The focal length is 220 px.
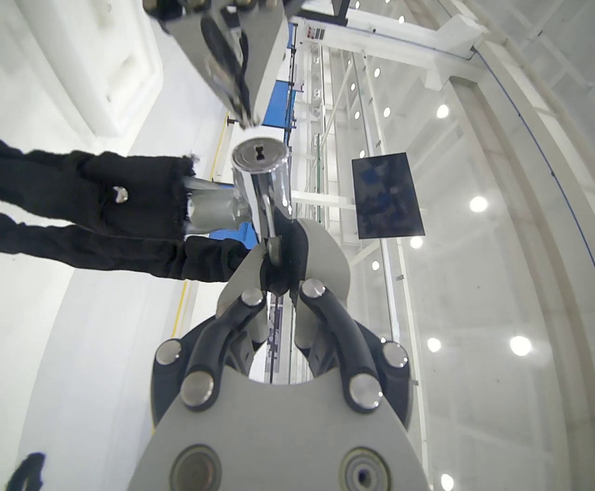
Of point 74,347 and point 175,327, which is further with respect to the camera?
point 175,327

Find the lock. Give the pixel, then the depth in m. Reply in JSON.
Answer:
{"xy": [261, 186], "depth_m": 0.082}

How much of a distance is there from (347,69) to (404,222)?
5258 millimetres

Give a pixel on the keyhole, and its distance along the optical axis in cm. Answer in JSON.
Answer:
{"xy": [259, 151], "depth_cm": 8.2}

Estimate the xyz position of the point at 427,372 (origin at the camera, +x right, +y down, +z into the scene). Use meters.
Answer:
(2.033, 2.084, 3.414)

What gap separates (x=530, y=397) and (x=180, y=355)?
4676 millimetres

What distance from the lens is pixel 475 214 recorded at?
12.198 ft

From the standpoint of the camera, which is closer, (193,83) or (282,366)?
(193,83)

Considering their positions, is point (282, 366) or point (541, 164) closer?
point (541, 164)

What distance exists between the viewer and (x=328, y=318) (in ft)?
0.256

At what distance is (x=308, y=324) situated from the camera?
0.086 meters

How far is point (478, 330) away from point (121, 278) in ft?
14.617

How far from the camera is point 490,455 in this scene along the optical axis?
107.35 inches

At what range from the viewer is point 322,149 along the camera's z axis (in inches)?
209.88

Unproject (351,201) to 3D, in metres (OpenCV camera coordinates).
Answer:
(0.844, -0.570, 3.474)

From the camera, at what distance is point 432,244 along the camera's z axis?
394.9 centimetres

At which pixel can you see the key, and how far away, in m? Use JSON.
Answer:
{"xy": [244, 120], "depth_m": 0.109}

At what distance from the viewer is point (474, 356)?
10.565 ft

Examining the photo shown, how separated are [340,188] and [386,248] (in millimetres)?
1719

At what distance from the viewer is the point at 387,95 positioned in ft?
16.520
